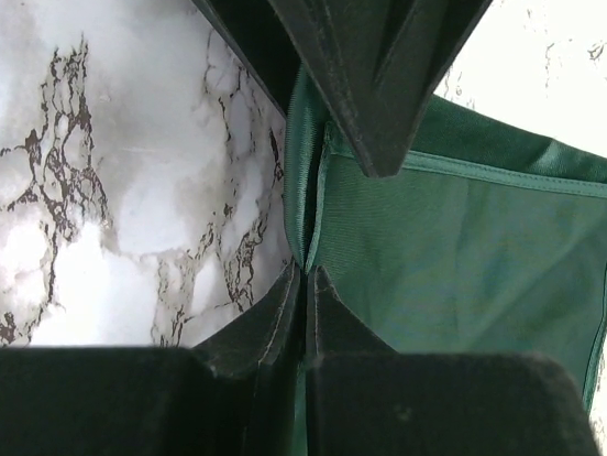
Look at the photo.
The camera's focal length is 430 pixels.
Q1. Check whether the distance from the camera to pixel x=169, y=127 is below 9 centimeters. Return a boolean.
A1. false

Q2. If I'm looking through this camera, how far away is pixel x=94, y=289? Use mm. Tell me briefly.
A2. Pixel x=94, y=289 lies at roughly 163 millimeters from the camera.

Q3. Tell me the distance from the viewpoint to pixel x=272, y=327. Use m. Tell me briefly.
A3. The z-distance from the camera to pixel x=272, y=327 is 0.091 meters.

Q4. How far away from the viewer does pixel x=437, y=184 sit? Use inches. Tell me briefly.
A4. From where the picture was taken, pixel x=437, y=184 is about 7.9 inches away.

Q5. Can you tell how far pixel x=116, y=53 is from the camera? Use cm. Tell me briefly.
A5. The range from the camera to pixel x=116, y=53 is 15.8 centimeters.

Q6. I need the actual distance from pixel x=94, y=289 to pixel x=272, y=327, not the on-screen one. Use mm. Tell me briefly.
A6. The direct distance between pixel x=94, y=289 and pixel x=272, y=327 works out to 102 millimeters.

